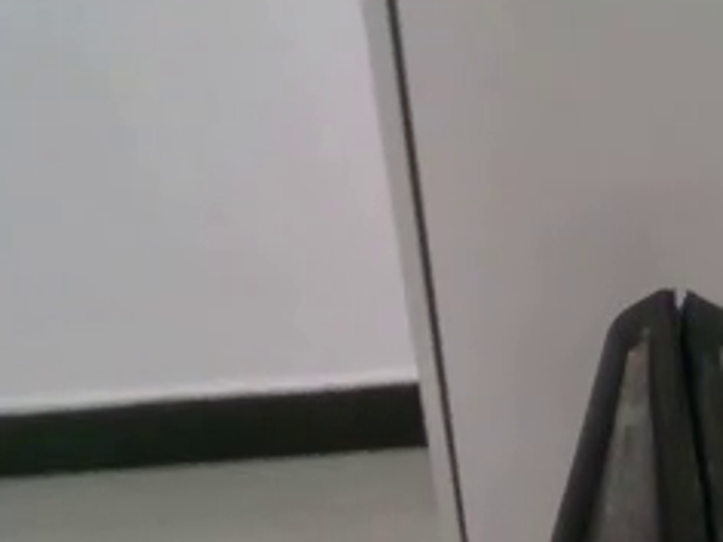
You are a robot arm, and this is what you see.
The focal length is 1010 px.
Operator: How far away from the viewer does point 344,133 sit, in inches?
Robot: around 26.7 inches
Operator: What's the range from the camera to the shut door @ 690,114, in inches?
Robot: around 14.5 inches
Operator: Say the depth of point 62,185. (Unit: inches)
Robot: around 28.3 inches
